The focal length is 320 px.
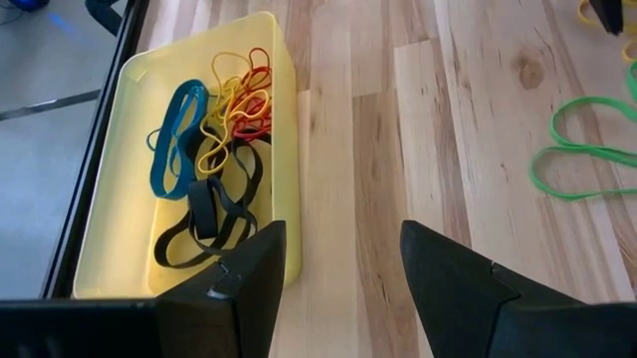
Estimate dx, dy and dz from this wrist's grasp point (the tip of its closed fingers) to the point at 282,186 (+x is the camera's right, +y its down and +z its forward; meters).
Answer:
(-0.041, -0.015, 0.150)

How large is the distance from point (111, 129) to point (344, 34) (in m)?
0.265

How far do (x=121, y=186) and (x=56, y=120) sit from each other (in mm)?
2362

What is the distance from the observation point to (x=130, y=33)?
1.528ft

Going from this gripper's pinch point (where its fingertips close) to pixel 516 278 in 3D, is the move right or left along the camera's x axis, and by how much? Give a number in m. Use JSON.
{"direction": "right", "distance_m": 0.031}

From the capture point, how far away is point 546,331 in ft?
0.160

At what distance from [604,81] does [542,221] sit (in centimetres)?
12.3

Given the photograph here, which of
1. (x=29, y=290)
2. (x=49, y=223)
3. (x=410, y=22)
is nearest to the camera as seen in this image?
(x=410, y=22)

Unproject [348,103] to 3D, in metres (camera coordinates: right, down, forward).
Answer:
(0.028, -0.077, 0.318)

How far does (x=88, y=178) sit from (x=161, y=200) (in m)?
0.113

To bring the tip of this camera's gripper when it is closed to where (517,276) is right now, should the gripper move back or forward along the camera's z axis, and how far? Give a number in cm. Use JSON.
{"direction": "back", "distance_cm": 4.2}

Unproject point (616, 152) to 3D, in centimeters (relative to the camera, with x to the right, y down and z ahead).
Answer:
(21.3, -2.1, 22.9)

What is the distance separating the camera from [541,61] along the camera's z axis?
10.59 inches

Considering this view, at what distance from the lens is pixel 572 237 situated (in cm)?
22.2

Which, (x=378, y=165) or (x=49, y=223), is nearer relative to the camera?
(x=378, y=165)

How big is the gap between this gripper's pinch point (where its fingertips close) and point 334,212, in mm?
176

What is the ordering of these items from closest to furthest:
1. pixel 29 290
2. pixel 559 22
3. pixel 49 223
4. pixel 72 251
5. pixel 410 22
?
1. pixel 559 22
2. pixel 410 22
3. pixel 72 251
4. pixel 29 290
5. pixel 49 223

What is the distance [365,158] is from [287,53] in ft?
0.449

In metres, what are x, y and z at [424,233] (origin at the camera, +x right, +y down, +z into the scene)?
(0.030, 0.015, 0.093)

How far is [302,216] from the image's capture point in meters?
0.295

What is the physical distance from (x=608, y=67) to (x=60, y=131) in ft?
8.508

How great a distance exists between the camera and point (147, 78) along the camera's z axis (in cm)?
36.3

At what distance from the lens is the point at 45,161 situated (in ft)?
6.468

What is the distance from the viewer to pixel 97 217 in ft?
0.971

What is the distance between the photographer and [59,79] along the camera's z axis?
2236 millimetres

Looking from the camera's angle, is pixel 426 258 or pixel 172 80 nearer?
pixel 426 258

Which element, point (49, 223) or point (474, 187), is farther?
point (49, 223)
